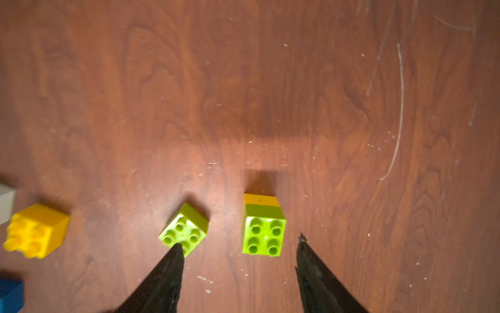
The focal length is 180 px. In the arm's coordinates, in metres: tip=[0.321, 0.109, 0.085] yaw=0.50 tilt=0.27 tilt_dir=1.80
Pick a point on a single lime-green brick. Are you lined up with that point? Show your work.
Single lime-green brick: at (184, 230)
Going straight down, the gripper lands at: (241, 202)
Gap right in the image ≈ -0.049 m
Gap up in the image ≈ -0.021 m
Image right, in the arm's axes = (cos(yaw), sin(yaw)) = (cos(0.50), sin(0.50)) = (0.878, 0.479)
Image up, in the arm's axes = (-sin(yaw), cos(yaw)) = (-0.479, 0.878)
Move = gap right × image right + gap up × image up = -0.049 × (0.878, 0.479) + (-0.021) × (-0.479, 0.878) = (-0.033, -0.042) m
New position = tip + move = (0.321, 0.109) + (-0.033, -0.042) = (0.288, 0.067) m
Length of the move = √((-0.033)² + (-0.042)²) = 0.053 m
Lined up (within 0.02 m)? 0.053 ≥ 0.02, so no
